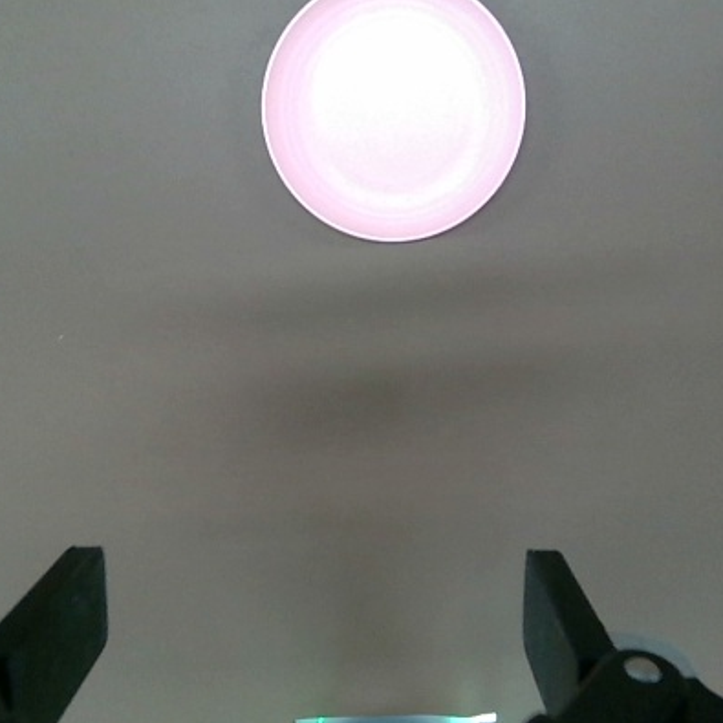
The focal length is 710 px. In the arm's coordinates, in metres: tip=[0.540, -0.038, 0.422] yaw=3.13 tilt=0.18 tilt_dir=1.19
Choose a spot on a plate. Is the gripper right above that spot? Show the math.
Plate: at (396, 77)
Going straight down, the gripper lands at: (383, 241)
Error right in the image ≈ 0.012 m
Error up in the image ≈ 0.126 m
Image right, in the arm's axes = (cos(yaw), sin(yaw)) = (cos(3.13), sin(3.13)) = (-1.000, 0.012)
Image up, in the arm's axes = (-sin(yaw), cos(yaw)) = (-0.012, -1.000)
Move = error right · image right + error up · image up = 0.012 · (-1.000, 0.012) + 0.126 · (-0.012, -1.000) = (-0.014, -0.126) m
New position = tip + move = (0.540, -0.038) + (-0.014, -0.126) = (0.526, -0.164) m
Distance to move = √((-0.014)² + (-0.126)²) = 0.127 m
Lined up (within 0.02 m)? 0.127 ≥ 0.02, so no
